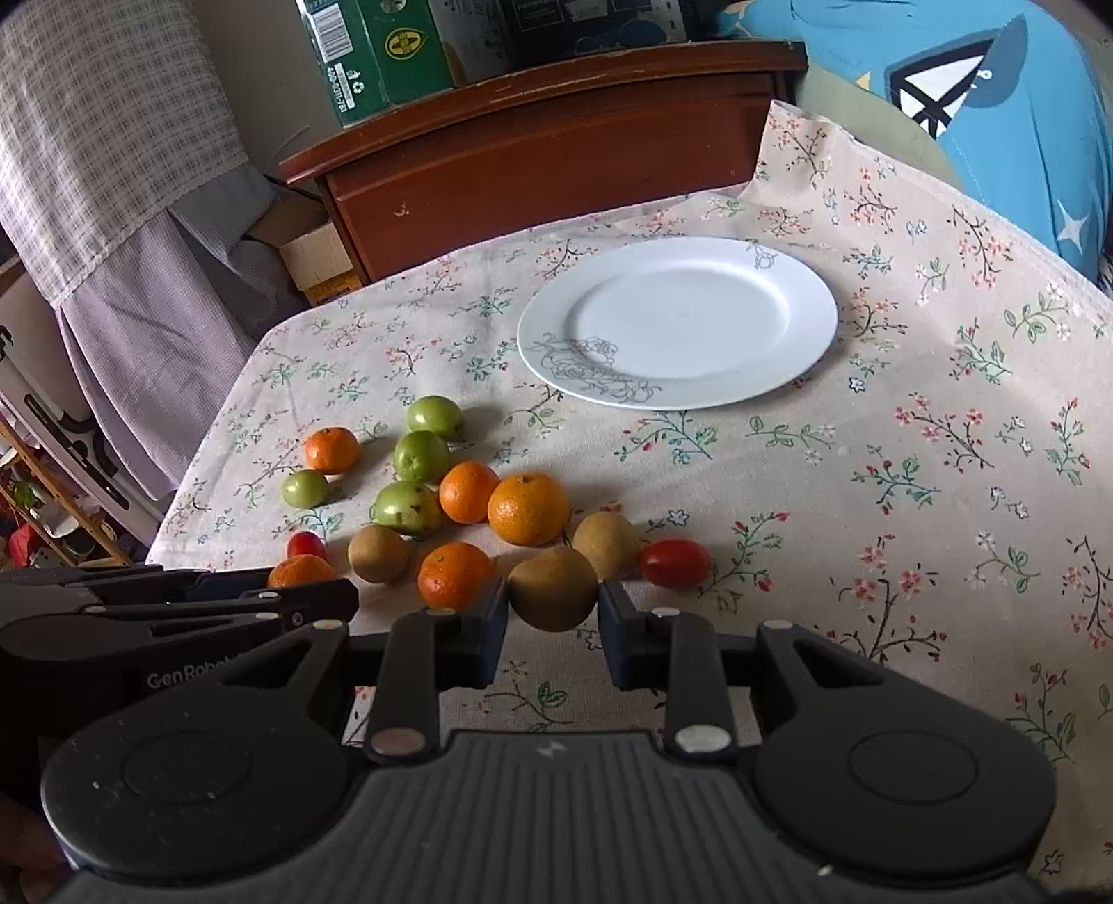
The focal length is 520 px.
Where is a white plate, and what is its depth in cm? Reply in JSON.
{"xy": [666, 325], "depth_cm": 31.7}
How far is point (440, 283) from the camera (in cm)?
45.0
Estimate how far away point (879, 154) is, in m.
0.254
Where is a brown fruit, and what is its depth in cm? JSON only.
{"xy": [554, 588], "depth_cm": 13.7}
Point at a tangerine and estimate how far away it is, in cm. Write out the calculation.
Location: (469, 485)
Edge pixels: (455, 521), (477, 461)
Apparent size = √((477 - 455)² + (521 - 461)²) = 64 px
Physical size ≈ 3.0 cm
Depth = focal length × physical size / apparent size = 520 × 3.0 / 64 = 24.4 cm
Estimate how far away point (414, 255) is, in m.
0.474
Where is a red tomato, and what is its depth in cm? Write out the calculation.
Location: (666, 563)
Edge pixels: (638, 564), (711, 564)
Apparent size = 711 - 638 = 73 px
Physical size ≈ 2.8 cm
Depth = focal length × physical size / apparent size = 520 × 2.8 / 73 = 19.9 cm
